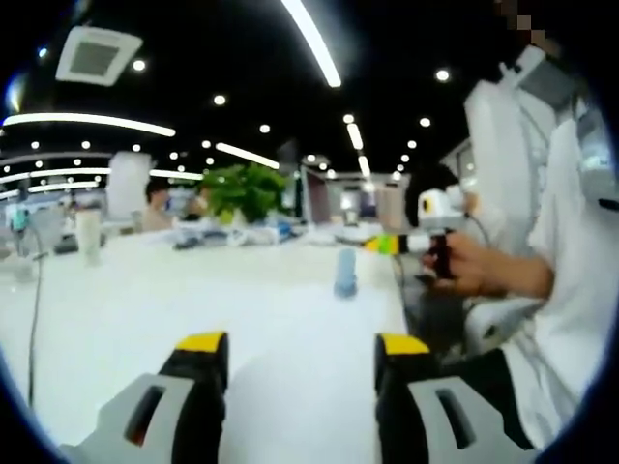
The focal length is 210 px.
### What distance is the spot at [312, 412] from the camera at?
8.9 centimetres

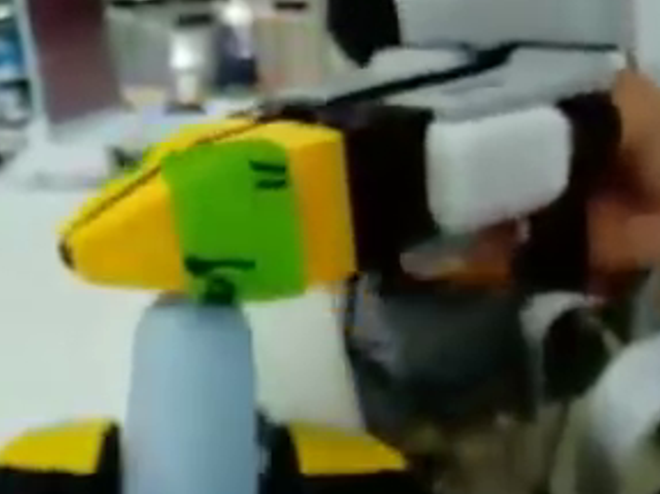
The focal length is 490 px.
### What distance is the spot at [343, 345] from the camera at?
19.0 centimetres

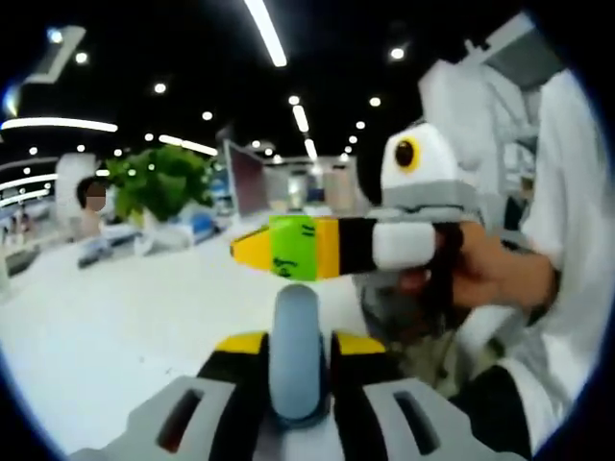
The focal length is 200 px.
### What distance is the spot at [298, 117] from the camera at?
407.5 centimetres

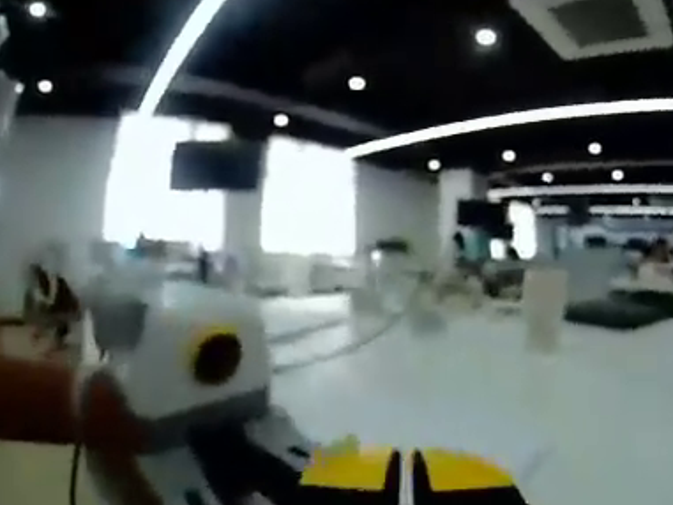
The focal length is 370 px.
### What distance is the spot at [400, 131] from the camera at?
513.9 centimetres

